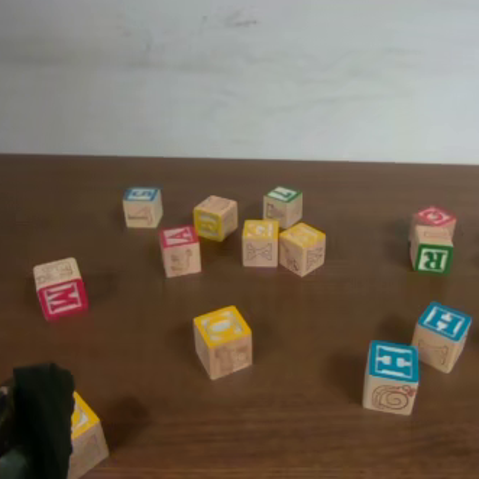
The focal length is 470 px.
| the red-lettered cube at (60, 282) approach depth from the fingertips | 21.4 centimeters |
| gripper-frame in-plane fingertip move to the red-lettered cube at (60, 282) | Left by 17.6 centimeters / down by 11.9 centimeters |
